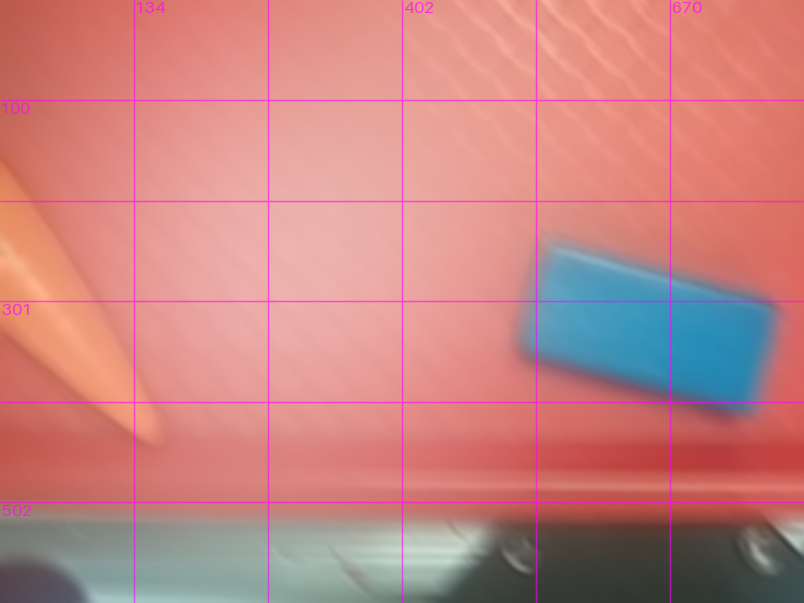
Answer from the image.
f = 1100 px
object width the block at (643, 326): 0.029 m
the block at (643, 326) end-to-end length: 0.060 m
